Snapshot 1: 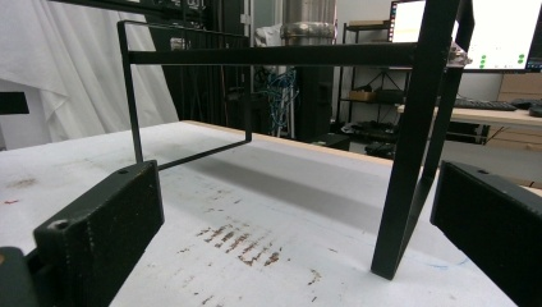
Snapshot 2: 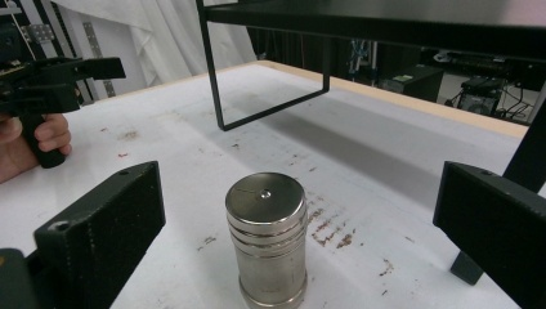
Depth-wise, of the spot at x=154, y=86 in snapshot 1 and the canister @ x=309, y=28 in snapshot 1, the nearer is the canister @ x=309, y=28 in snapshot 1.
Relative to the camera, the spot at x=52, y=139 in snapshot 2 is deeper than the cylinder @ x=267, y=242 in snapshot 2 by 18.5 cm.
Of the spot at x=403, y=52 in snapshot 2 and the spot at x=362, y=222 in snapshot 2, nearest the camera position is the spot at x=362, y=222 in snapshot 2.
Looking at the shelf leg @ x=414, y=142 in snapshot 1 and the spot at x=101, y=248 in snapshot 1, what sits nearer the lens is the spot at x=101, y=248 in snapshot 1.
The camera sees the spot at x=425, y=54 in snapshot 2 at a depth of 277.3 cm.
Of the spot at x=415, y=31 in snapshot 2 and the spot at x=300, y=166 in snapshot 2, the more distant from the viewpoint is the spot at x=300, y=166 in snapshot 2.
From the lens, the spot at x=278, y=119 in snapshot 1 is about 242.0 cm away.
